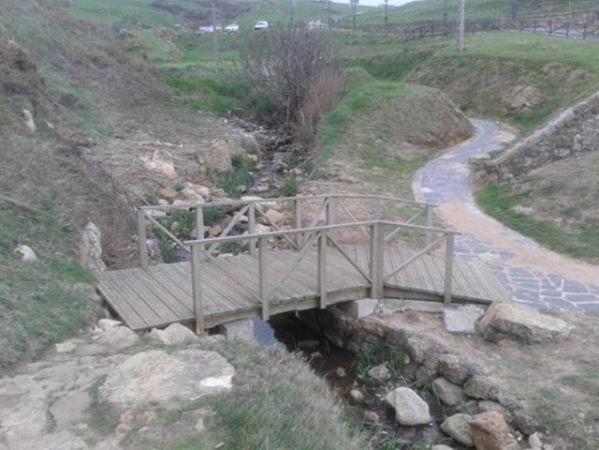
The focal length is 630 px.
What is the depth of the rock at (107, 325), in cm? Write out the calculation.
Opposite edges: (96, 326), (121, 322)
Real size ≈ 29.2 cm
Size in pixels = √((121 - 96)² + (326 - 322)²) = 25 px
Depth = focal length × real size / size in pixels = 630 × 29.2 / 25 = 735.8 cm
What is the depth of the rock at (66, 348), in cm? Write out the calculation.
Opposite edges: (54, 349), (77, 345)
Real size ≈ 22.3 cm
Size in pixels = √((77 - 54)² + (349 - 345)²) = 23 px
Depth = focal length × real size / size in pixels = 630 × 22.3 / 23 = 610.8 cm
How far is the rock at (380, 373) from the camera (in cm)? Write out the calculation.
Opposite edges: (367, 373), (391, 373)
Real size ≈ 31.7 cm
Size in pixels = 391 - 367 = 24 px
Depth = focal length × real size / size in pixels = 630 × 31.7 / 24 = 832.1 cm
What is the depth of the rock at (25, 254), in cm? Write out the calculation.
Opposite edges: (18, 244), (33, 261)
Real size ≈ 28.0 cm
Size in pixels = √((33 - 18)² + (261 - 244)²) = 23 px
Depth = focal length × real size / size in pixels = 630 × 28.0 / 23 = 767.0 cm
